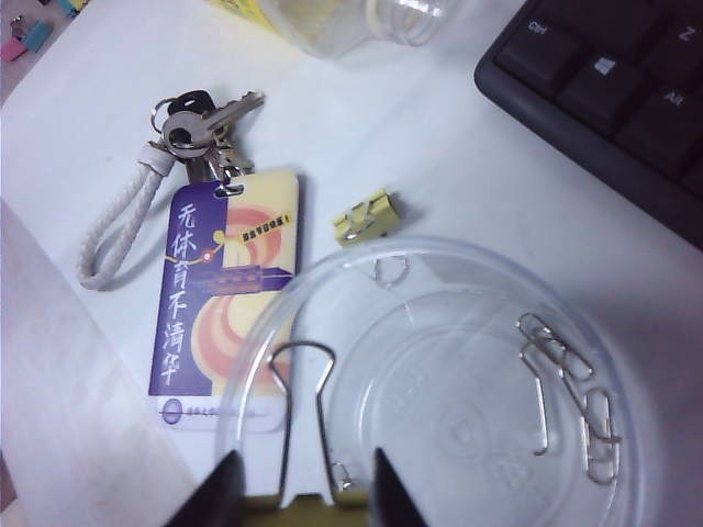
In camera coordinates, pixel [562, 502] has a depth of 15.3cm.
Pixel [360, 440] has a depth from the camera of 18.3cm.
Depth-wise, of pixel [524, 281] and pixel [37, 507], the nearer is pixel [524, 281].
Straight-line distance, pixel [345, 108] to pixel [360, 440]: 14.1cm.
From where the picture was taken, pixel [534, 355] is about 16.7cm away.
The camera is separated from pixel [349, 268] by 20.3cm.
